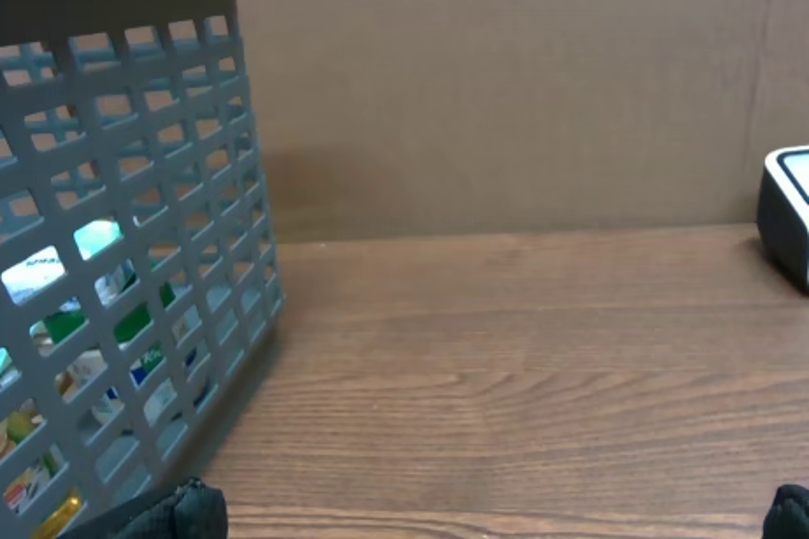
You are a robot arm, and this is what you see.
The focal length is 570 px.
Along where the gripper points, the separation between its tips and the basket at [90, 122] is 7 in.
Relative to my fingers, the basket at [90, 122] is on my left.
